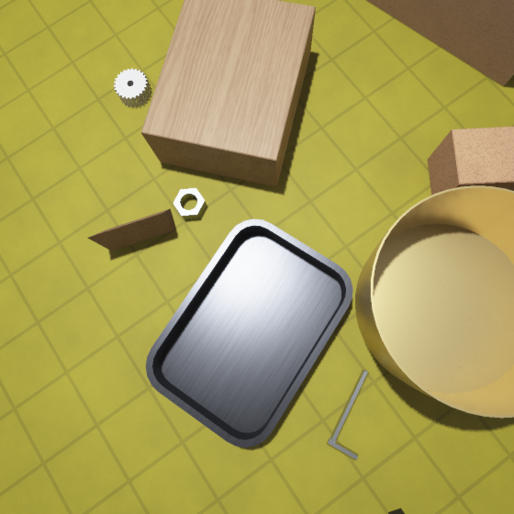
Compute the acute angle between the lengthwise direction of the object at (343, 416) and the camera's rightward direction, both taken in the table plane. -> 62°
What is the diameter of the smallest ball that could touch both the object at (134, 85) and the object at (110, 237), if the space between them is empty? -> 11.5 cm
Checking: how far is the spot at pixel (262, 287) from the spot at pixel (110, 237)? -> 14.1 cm
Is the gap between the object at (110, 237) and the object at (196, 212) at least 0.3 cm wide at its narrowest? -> yes
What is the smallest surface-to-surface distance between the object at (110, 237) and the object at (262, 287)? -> 5.2 cm
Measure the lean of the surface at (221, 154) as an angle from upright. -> 0°
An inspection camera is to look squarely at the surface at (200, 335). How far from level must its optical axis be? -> 90°
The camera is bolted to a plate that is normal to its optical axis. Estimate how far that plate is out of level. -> 12°
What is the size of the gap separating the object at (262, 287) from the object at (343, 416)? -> 4.0 cm
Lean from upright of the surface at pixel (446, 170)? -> 0°
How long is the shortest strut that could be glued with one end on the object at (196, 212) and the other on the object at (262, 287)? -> 3.9 cm
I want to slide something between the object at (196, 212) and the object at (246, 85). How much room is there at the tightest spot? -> 2.3 cm
